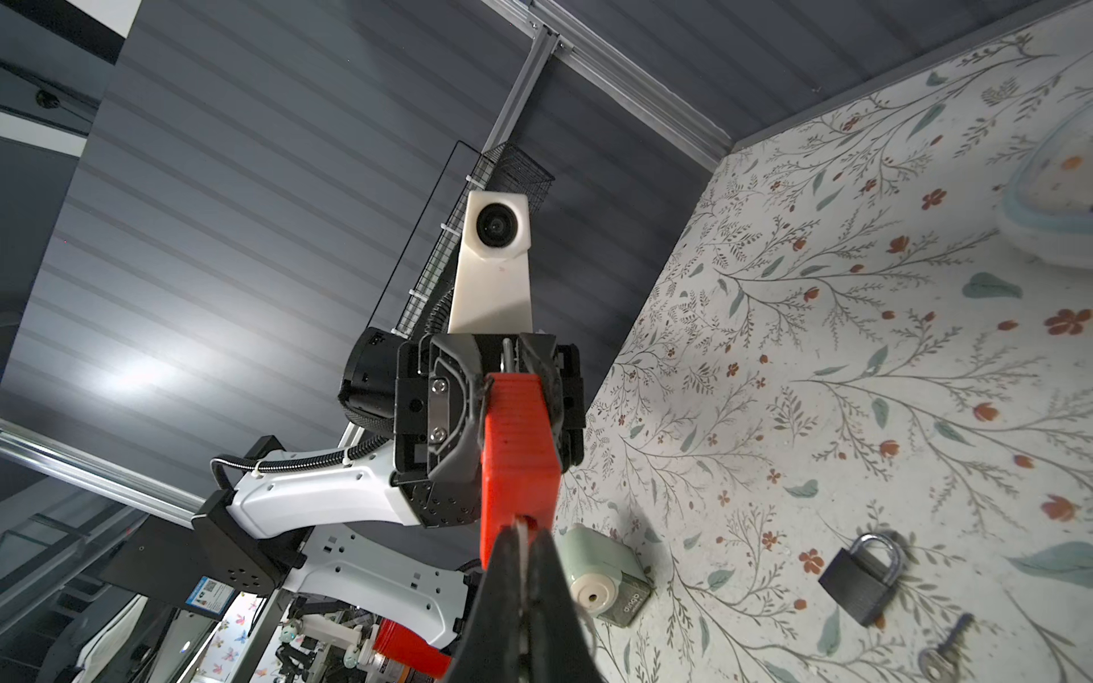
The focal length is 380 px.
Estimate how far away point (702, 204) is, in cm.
68.5
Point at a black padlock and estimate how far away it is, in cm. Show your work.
Position in the image: (863, 589)
Endpoints: (841, 607), (891, 539)
Apparent size = √((891 - 841)² + (607 - 539)²) = 84 px
Real size ≈ 5.1 cm
Distance = focal length × real size / apparent size = 380 × 5.1 / 84 = 23.1 cm
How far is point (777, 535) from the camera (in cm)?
31.0
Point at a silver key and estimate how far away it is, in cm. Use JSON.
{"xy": [939, 658], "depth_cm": 20.6}
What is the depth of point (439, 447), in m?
0.18
